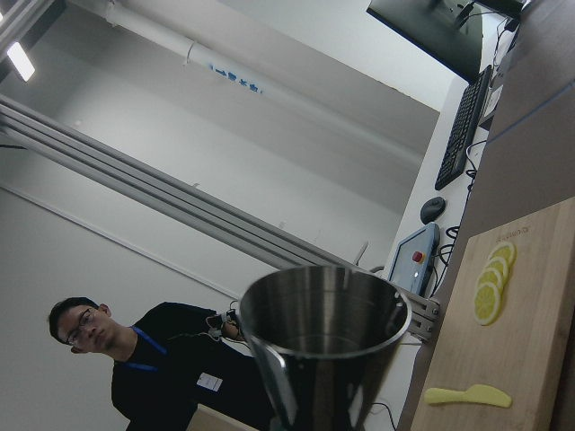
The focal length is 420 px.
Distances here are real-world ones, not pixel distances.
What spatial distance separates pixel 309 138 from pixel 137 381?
1.935 m

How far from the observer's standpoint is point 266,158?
2.874m

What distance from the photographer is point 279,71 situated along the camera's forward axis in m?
2.613

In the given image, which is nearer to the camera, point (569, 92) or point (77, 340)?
point (569, 92)

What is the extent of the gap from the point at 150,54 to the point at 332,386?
3192 millimetres

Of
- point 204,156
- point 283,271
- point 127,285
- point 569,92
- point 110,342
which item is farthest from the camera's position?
point 204,156

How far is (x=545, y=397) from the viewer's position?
0.411m

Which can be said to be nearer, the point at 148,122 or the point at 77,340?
the point at 77,340

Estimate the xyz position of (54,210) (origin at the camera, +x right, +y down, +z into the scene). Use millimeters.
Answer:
(-1438, -46, 2569)

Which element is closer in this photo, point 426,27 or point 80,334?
point 426,27

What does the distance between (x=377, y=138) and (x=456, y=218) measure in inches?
64.89

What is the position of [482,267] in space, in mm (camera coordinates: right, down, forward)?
(291, 73, 623)

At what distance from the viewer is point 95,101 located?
9.167 ft

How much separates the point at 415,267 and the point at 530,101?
51.1 cm

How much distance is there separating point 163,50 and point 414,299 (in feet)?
9.295

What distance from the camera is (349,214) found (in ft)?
9.393

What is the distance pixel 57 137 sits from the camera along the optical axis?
700 millimetres

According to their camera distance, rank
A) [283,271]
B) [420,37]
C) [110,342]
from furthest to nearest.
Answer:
[110,342]
[420,37]
[283,271]

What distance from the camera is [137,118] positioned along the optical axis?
280.5 centimetres

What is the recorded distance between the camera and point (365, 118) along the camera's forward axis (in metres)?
2.639

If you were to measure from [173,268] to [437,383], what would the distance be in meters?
2.190

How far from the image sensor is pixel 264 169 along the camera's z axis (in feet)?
9.356

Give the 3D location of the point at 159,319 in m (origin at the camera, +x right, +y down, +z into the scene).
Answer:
(-0.543, 0.428, 1.767)
